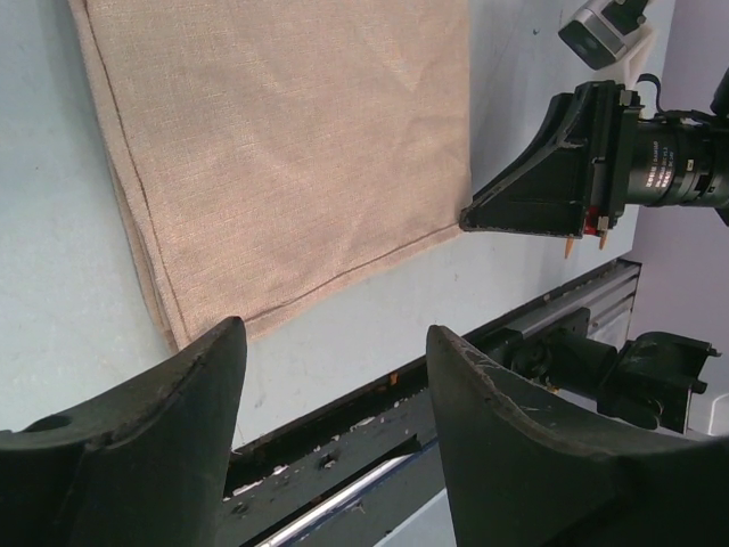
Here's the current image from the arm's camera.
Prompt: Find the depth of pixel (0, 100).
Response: 16.4 cm

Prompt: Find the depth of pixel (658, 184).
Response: 33.1 cm

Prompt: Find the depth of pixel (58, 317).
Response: 19.2 cm

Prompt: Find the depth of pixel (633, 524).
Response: 5.2 cm

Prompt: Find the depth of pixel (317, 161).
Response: 26.9 cm

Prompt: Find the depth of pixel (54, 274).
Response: 18.7 cm

